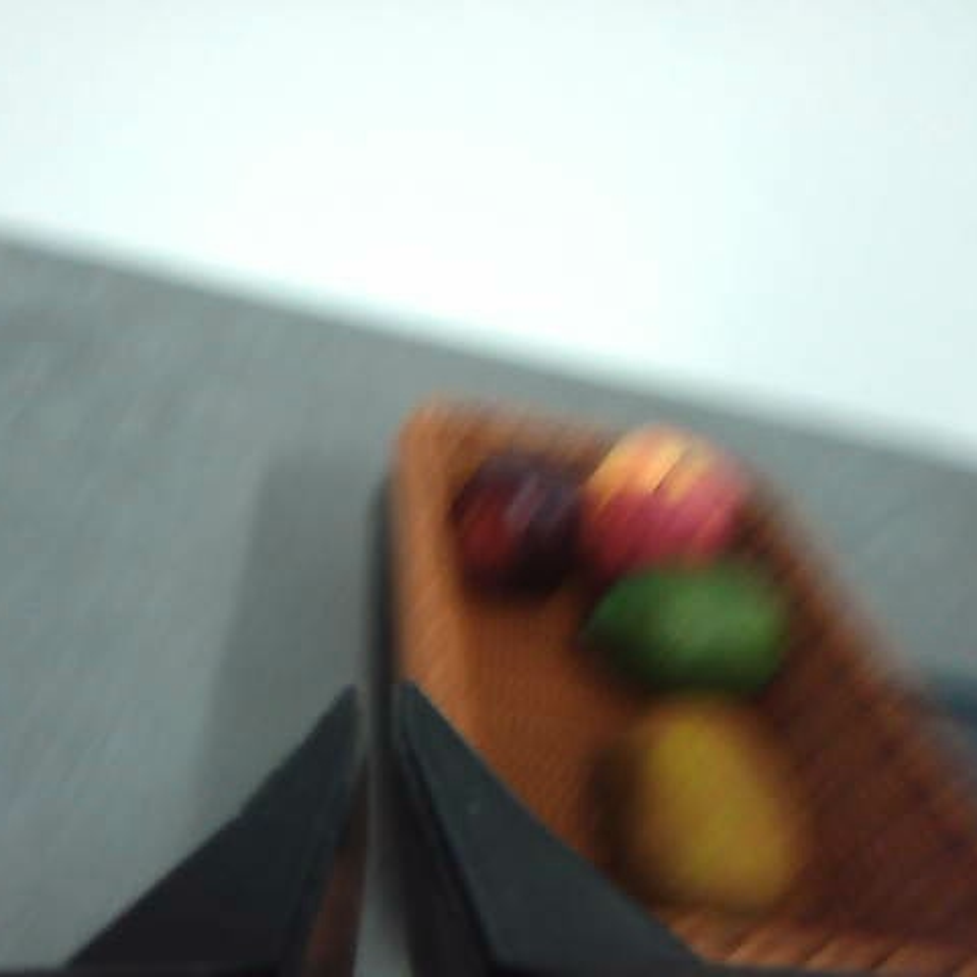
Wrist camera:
Answer right or left: where is the brown wicker basket @ x=906, y=890 relative to the red fruit @ x=518, y=507 in the photo?
Answer:
Right.
To get to the red fruit @ x=518, y=507, does the brown wicker basket @ x=906, y=890 need to travel up or down in the frame?
Answer:
Up.
